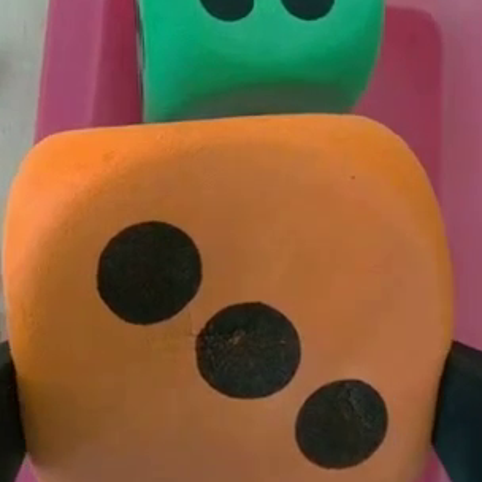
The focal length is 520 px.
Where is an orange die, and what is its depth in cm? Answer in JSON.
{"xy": [225, 327], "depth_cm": 8.4}
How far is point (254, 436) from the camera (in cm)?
8.8
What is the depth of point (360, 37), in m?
0.161
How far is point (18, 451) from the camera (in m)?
0.092
